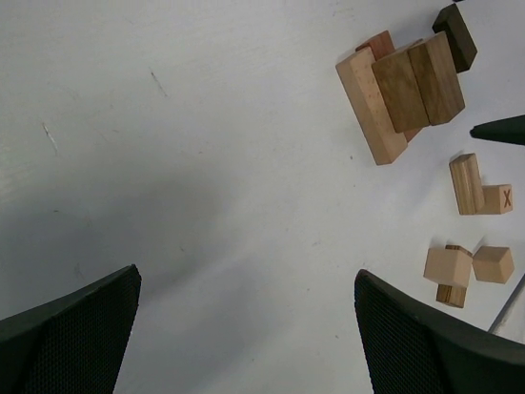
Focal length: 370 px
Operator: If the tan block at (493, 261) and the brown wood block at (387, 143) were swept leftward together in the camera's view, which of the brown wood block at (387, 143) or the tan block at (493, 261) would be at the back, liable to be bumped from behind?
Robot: The tan block
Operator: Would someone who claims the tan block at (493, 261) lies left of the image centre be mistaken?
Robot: Yes
